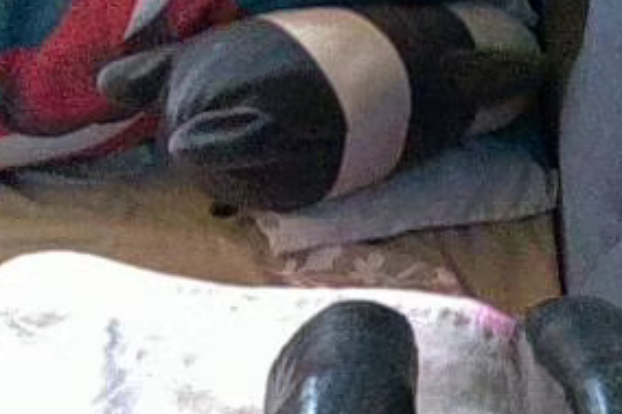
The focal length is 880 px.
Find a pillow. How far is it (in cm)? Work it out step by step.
Pixel: (294, 106)
Edge pixels: (301, 13), (358, 189)
Size in the image = sqrt((358 - 301)^2 + (189 - 13)^2) = 185 px
Physical size ≈ 13.3 cm
Distance from the camera = focal length * physical size / size in the image = 880 * 13.3 / 185 = 63.3 cm
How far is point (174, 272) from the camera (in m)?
0.675
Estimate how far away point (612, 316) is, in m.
0.091
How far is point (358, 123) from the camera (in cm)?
62.6
